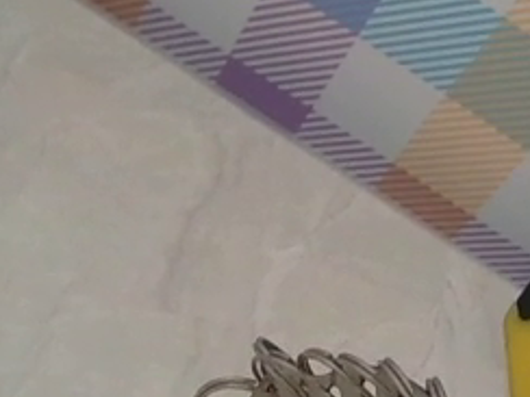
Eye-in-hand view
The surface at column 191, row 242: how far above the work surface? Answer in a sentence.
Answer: Relative to the work surface, the height of the surface at column 191, row 242 is 0.0 cm.
